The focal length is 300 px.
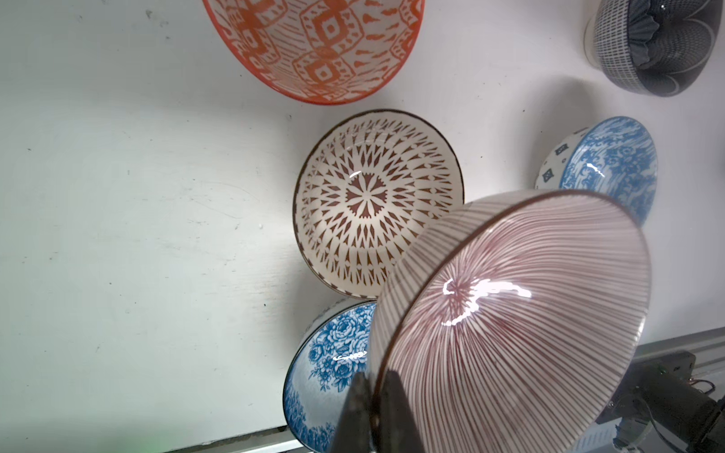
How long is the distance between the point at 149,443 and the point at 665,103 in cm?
58.0

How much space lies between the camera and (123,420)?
23.5 cm

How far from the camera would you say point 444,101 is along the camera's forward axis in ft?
0.798

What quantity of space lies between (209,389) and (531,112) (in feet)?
1.154

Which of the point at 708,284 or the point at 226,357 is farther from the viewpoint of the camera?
the point at 708,284

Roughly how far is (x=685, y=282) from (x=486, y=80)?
16.91 inches

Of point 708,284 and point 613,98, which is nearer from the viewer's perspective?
point 613,98

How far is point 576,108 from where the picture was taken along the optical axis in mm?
283

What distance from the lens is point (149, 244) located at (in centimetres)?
21.1

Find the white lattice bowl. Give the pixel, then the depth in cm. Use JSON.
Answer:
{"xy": [372, 199], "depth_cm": 23.2}

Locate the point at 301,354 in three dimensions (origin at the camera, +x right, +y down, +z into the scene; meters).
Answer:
(-0.042, 0.084, 0.220)

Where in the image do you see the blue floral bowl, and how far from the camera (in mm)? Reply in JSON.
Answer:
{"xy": [326, 367], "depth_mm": 257}

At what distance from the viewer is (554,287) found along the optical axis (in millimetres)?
137

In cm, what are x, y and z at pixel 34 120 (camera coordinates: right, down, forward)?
(-18.5, -5.7, 18.0)

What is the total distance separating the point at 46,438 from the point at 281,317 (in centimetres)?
16.6

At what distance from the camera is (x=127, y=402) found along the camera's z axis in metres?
0.232

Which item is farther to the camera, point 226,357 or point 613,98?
point 613,98

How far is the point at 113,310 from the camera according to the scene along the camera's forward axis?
0.215 meters

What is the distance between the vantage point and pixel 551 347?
14.0cm
